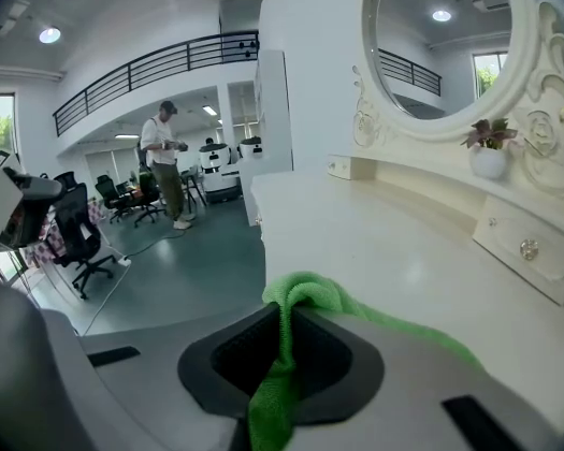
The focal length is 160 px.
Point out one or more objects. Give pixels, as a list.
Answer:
- oval mirror (444, 34)
- person (167, 162)
- small potted plant (490, 148)

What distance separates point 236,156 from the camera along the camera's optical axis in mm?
3190

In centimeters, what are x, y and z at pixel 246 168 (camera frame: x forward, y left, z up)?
(171.7, 39.6, 63.5)

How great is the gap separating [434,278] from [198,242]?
2.063 meters

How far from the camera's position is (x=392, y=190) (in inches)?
14.93

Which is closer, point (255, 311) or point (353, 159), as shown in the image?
point (255, 311)

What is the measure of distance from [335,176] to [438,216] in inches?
14.73

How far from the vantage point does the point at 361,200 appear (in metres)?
0.336

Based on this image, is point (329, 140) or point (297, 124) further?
point (297, 124)

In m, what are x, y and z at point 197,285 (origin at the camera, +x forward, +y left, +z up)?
(1.232, 0.709, -0.498)

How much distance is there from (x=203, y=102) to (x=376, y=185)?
4.518m

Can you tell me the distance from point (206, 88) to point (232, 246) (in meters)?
3.570

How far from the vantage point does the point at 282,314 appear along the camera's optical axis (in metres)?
0.098

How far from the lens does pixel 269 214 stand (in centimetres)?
31.7

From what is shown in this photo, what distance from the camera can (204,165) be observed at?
267.9cm

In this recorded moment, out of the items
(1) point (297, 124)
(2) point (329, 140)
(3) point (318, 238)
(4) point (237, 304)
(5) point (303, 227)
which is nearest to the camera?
(3) point (318, 238)

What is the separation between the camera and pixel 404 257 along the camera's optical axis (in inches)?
6.51

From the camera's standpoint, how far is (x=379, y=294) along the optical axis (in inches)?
5.14
